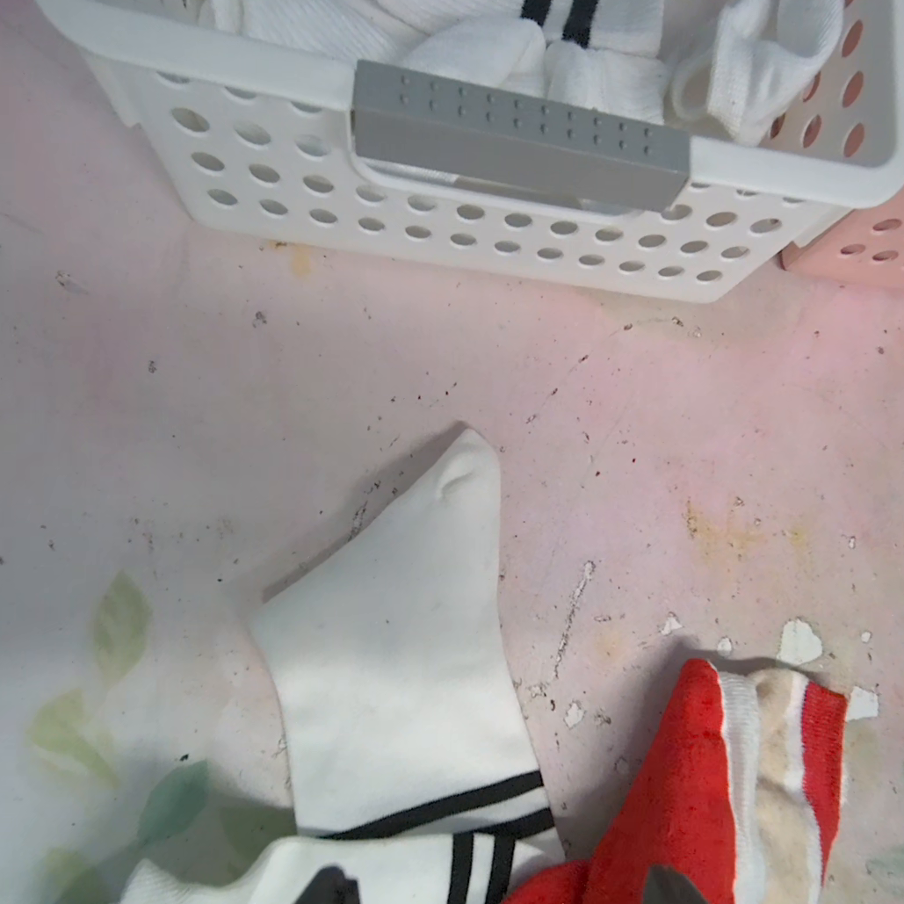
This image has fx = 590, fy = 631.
What's the distance from the claw tips to the white sock at <391, 687>? 4.2 inches
how far forward along the tool axis is the red sock at <654, 777> relative to the finger tips 3.0 inches
Which way should the end effector shift to line up with the red sock at <654, 777>, left or right? right
